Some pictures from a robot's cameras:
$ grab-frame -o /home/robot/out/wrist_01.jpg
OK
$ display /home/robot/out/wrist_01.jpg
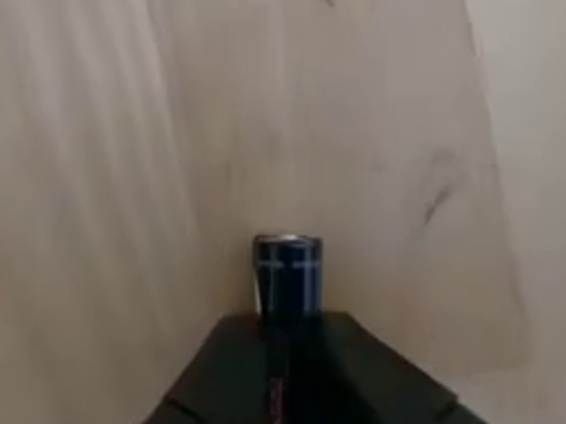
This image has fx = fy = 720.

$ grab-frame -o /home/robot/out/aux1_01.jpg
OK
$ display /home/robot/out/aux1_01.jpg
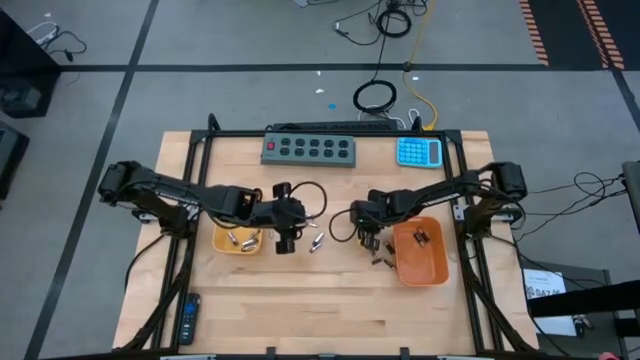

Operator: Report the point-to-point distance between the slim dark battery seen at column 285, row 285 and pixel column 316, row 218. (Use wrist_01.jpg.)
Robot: 10 mm
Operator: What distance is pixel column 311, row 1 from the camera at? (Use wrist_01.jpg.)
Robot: 94 mm
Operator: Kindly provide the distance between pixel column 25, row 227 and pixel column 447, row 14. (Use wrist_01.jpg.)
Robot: 62 mm
